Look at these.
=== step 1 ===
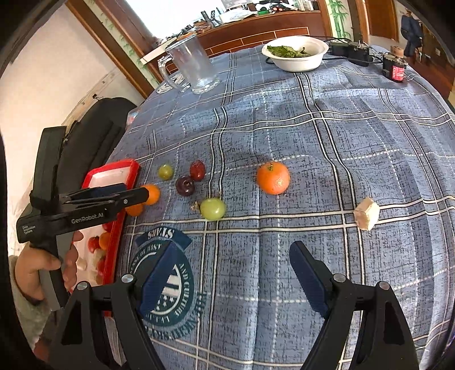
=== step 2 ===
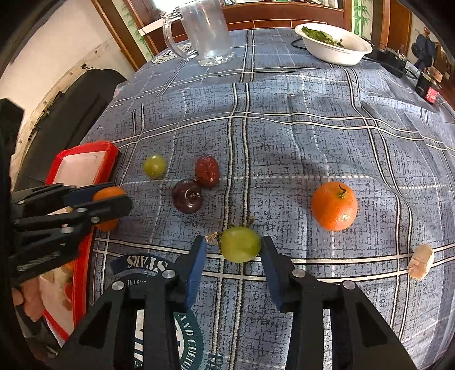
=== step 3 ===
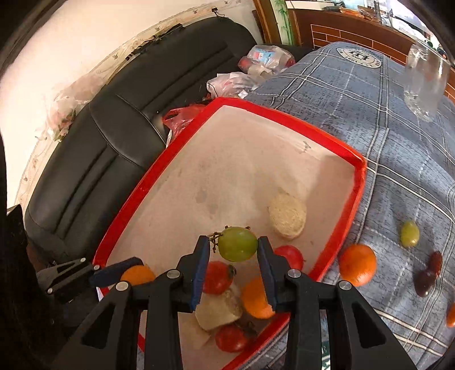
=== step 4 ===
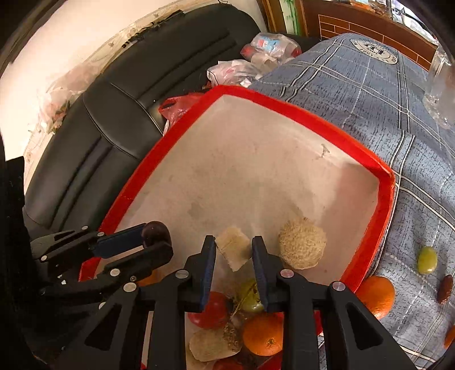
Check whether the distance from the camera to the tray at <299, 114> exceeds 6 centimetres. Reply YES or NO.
YES
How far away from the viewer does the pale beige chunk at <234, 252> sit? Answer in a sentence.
The depth is 11.0 centimetres.
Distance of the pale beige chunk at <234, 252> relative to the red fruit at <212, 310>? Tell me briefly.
Best guess: 4.6 centimetres.
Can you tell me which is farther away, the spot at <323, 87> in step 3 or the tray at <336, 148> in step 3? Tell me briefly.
The spot at <323, 87> in step 3.
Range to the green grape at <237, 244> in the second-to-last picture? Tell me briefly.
Looks like 11.1 centimetres.
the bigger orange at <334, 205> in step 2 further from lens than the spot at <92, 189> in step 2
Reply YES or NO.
NO
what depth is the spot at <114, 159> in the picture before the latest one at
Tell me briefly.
Around 66.2 centimetres.
